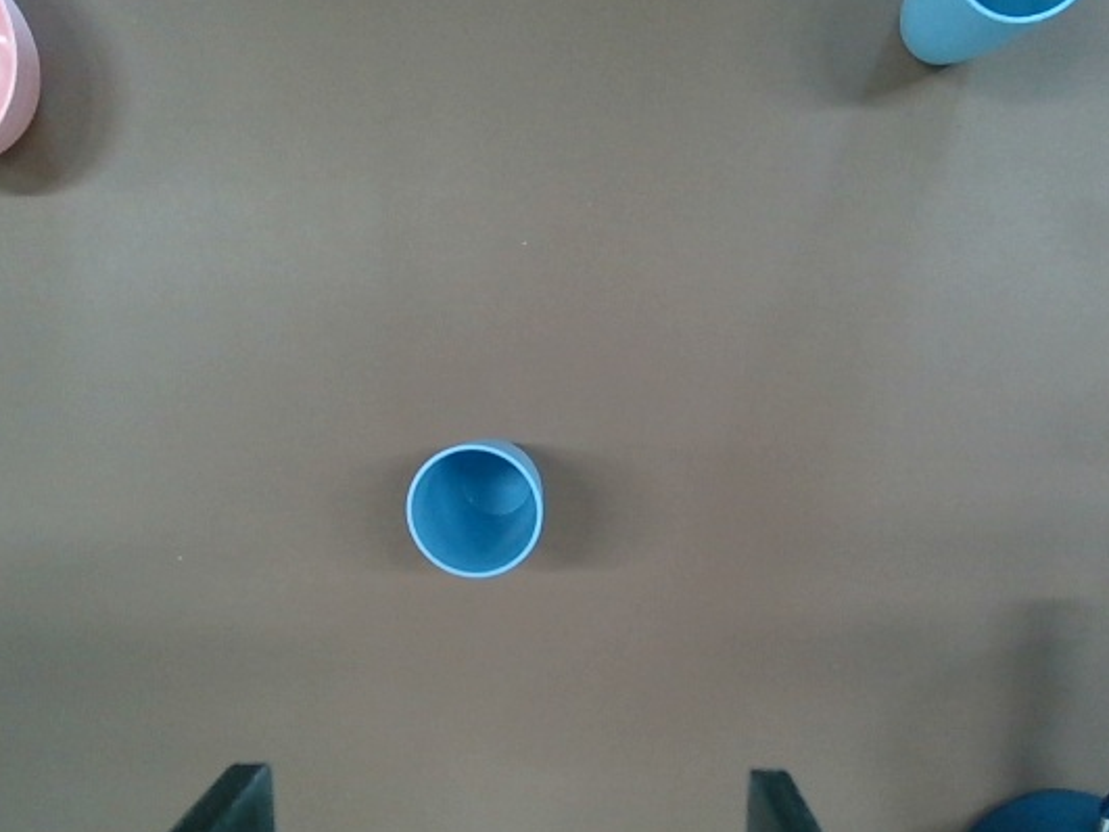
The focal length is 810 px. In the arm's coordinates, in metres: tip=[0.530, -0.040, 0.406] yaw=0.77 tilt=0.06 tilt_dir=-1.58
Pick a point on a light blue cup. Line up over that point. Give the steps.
Light blue cup: pixel (475, 496)
Spot straight below the gripper: (576, 485)
Error right in the picture ≈ -0.071 m
Error up in the picture ≈ -0.007 m
Picture right, in the arm's axes = (cos(yaw), sin(yaw)) = (cos(0.77), sin(0.77)) = (0.718, 0.696)
Picture up, in the arm's axes = (-sin(yaw), cos(yaw)) = (-0.696, 0.718)
Move = error right × picture right + error up × picture up = -0.071 × (0.718, 0.696) + (-0.007) × (-0.696, 0.718) = (-0.046, -0.054) m
Goal = tip + move = (0.530, -0.040) + (-0.046, -0.054) = (0.484, -0.094) m
Distance to move = √((-0.046)² + (-0.054)²) = 0.071 m
Lined up before the move (within 0.02 m)? 0.071 ≥ 0.02, so no
